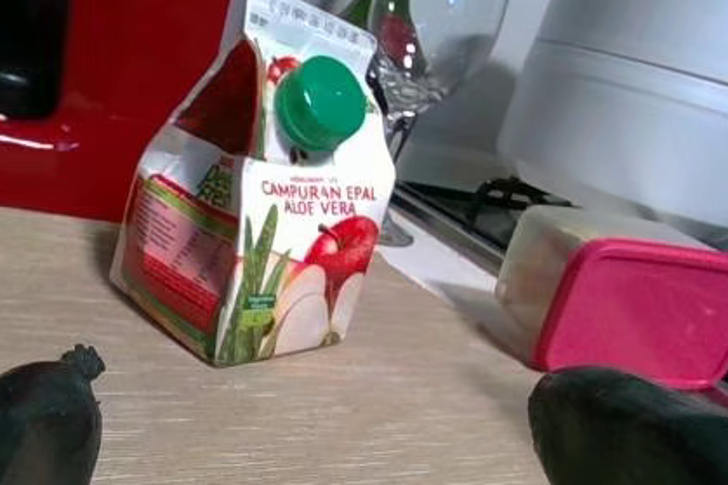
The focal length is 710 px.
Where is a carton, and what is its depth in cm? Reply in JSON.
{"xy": [263, 232], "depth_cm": 22.1}
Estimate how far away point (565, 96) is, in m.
0.471
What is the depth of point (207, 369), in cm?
22.9
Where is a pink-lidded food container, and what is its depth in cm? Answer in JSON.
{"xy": [638, 305], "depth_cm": 28.8}
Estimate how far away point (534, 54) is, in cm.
50.4
